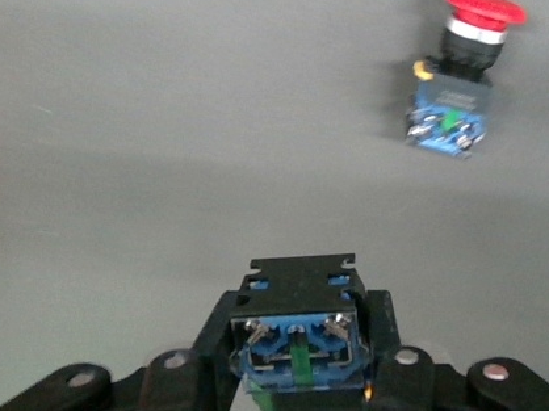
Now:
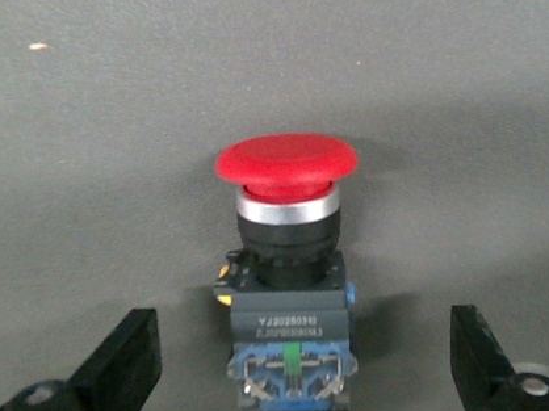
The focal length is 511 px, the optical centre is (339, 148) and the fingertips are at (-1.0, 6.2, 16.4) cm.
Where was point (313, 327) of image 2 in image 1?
[470, 104]
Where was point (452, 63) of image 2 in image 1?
out of view
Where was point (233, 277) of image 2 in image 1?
[425, 66]
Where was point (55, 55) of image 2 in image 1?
out of view
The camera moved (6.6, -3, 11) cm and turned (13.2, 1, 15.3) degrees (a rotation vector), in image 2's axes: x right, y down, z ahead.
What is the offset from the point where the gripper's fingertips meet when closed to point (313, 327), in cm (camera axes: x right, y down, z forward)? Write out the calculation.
In image 1: (470, 104)
Lens distortion: small
Corrected for the turn = (470, 104) rotated by (-13.2, -1, -15.3) degrees = (460, 189)
Disparity in x = 460 - 313 = 147 px
Pixels from centre = 460 - 339 = 121 px
Depth = (focal length * move right - pixels from centre * move ahead) / disparity = (511 * 6.6 - 121 * 11) / 147 = (3372.6 - 1331) / 147 = 2041.6 / 147 = 13.9 cm
Right of the camera = (x - centre x) * depth / focal length = (313 - 339) * 13.9 / 511 = -0.7 cm
Down from the camera = (y - centre y) * depth / focal length = (327 - 148) * 13.9 / 511 = 4.9 cm
From the fingertips = (right, down, depth) - fingertips = (-0.7, 4.9, 13.9) - (-1.0, 6.2, 16.4) = (0.3, -1.3, -2.5) cm
Between the fingers? maybe
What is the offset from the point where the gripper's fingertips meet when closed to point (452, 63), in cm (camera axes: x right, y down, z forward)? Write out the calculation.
In image 1: out of view, so can't triangulate
Estimated depth ~ 15.8 cm
Right of the camera = (x - centre x) * depth / focal length = (452 - 339) * 15.8 / 511 = 3.5 cm
Down from the camera = (y - centre y) * depth / focal length = (63 - 148) * 15.8 / 511 = -2.6 cm
From the fingertips = (right, down, depth) - fingertips = (3.5, -2.6, 15.8) - (-1.0, 6.2, 16.4) = (4.5, -8.8, -0.6) cm
Between the fingers? no
